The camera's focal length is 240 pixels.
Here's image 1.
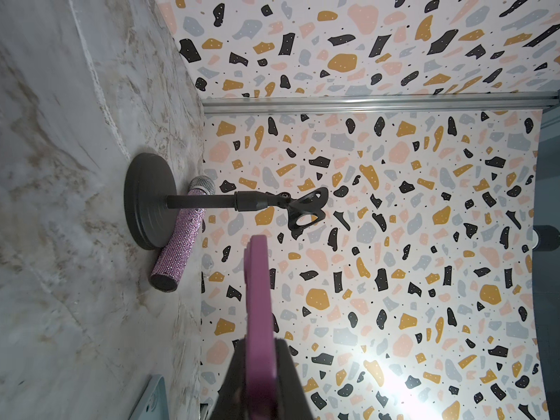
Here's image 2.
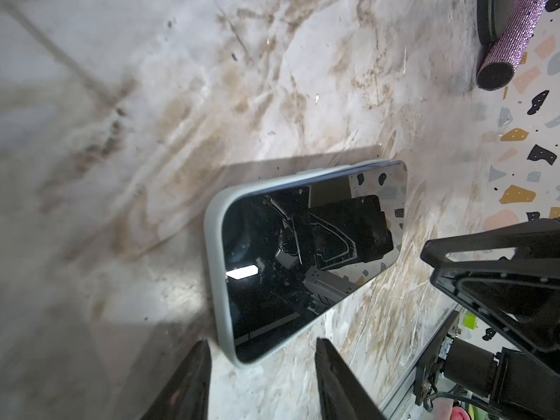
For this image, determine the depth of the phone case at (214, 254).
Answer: Approximately 3.3 inches
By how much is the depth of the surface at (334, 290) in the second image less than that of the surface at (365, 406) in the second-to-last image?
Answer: 19.6 inches
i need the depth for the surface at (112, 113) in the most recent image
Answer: Approximately 2.6 inches
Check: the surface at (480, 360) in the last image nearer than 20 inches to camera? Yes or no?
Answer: Yes
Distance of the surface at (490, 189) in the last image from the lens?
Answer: Approximately 23.3 inches
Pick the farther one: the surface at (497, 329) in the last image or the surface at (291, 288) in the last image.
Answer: The surface at (497, 329) in the last image
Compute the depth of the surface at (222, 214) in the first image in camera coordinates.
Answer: Approximately 24.6 inches
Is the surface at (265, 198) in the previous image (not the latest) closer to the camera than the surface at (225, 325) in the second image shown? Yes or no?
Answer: No
